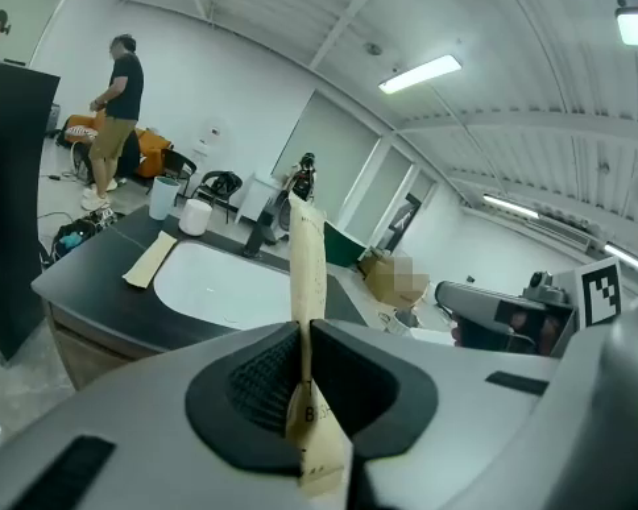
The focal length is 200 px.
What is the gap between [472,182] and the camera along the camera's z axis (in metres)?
3.351

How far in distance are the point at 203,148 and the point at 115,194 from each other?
1339 mm

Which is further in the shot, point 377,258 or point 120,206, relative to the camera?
point 377,258

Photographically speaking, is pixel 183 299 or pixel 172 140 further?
pixel 172 140

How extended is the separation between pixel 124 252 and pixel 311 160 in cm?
272.7

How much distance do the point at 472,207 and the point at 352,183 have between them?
3.532 meters

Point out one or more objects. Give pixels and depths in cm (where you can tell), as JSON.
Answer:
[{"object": "packet", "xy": [306, 268]}, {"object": "white basin", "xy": [222, 282], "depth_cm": 47.9}]

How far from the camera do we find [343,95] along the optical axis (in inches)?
109.98

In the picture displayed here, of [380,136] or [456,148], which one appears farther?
[380,136]

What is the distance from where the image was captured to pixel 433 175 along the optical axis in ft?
13.240

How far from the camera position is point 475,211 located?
435.2cm

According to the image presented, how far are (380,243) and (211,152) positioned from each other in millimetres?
3947

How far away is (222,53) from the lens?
186.9 cm

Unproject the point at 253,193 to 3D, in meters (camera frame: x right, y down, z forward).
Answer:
(-0.945, -0.893, 2.686)

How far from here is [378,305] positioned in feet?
9.835

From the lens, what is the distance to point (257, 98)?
2414mm

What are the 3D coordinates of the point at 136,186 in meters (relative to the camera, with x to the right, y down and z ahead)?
(-2.377, -0.833, 1.878)

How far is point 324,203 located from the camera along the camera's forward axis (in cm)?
372.5
